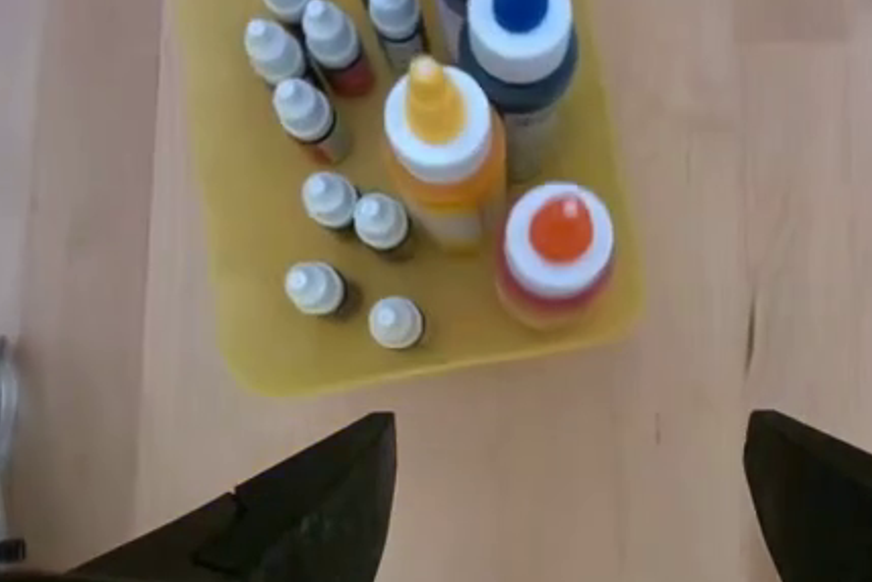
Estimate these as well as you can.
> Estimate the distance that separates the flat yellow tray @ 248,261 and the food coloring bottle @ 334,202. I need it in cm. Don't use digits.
Six centimetres.
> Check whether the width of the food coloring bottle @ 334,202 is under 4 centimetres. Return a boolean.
True
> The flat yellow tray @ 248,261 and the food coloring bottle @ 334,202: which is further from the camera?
The flat yellow tray.
